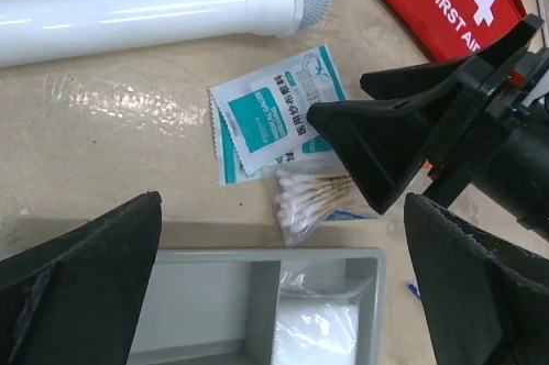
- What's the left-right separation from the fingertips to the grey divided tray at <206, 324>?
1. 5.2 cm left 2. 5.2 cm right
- 1.
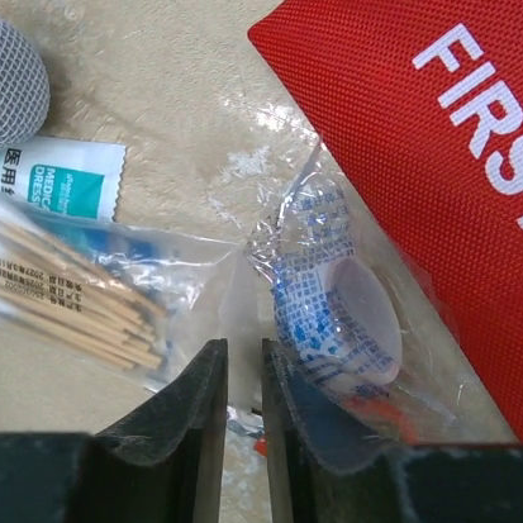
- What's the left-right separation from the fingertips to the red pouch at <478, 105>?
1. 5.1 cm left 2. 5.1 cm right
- 2.
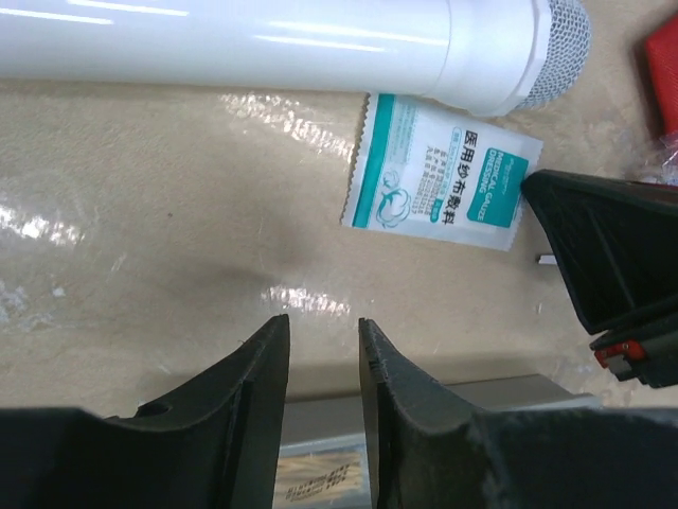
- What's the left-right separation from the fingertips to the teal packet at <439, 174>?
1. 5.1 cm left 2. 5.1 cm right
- 2.
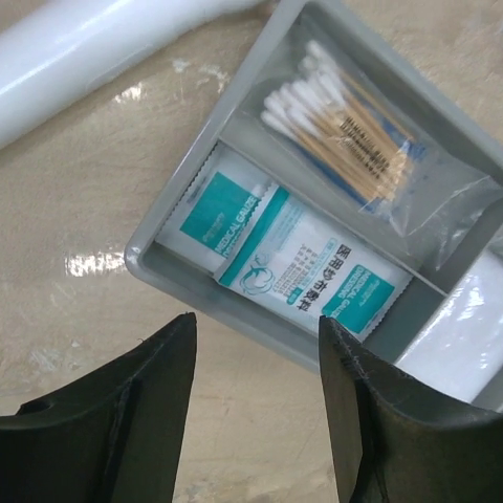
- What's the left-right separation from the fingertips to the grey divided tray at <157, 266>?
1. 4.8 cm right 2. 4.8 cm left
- 2.
